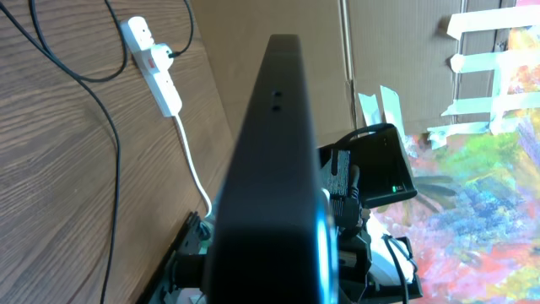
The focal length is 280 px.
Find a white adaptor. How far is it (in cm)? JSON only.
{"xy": [150, 53], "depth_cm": 52.4}
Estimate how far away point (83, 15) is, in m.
0.440
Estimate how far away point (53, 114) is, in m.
0.373
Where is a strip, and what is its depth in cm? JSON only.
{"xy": [520, 16], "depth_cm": 71.9}
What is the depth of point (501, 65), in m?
0.784
